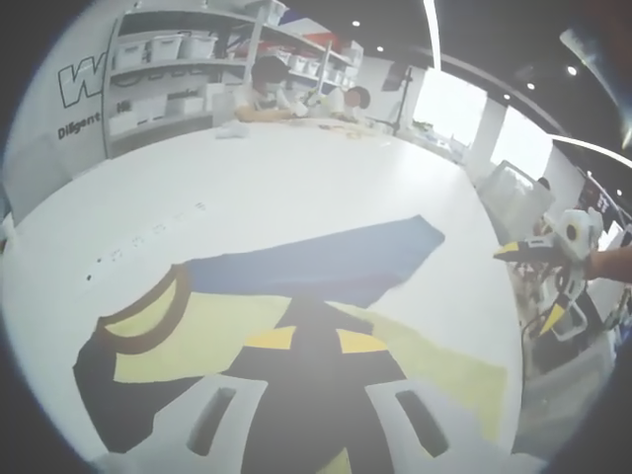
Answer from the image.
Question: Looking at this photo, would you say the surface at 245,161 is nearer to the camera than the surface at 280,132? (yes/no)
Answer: yes

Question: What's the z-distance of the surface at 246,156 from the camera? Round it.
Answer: 53 centimeters

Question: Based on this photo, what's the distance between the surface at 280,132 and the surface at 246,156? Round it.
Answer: 38 centimeters

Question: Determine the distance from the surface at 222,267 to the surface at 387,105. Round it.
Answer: 553 centimeters

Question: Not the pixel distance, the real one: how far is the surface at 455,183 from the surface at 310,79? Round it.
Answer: 316 centimeters

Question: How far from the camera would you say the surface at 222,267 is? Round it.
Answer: 22 centimeters

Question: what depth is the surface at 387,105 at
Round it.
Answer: 428 centimeters

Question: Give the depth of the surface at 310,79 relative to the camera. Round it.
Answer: 277 centimeters

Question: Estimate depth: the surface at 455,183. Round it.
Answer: 82 centimeters

